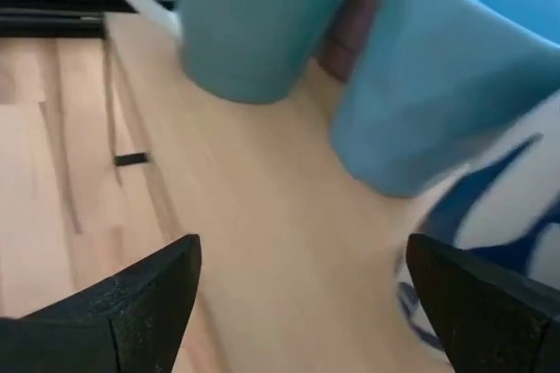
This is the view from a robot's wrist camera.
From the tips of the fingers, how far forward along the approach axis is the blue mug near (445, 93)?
The forward distance from the fingertips along the gripper's axis to the blue mug near (445, 93) is 40mm.

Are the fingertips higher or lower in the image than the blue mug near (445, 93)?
The fingertips are lower in the image.

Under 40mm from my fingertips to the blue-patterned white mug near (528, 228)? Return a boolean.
false

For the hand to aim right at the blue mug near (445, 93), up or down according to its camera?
To face the blue mug near (445, 93) head-on, the arm should shift in its camera frame up.

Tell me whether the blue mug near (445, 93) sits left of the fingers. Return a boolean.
false

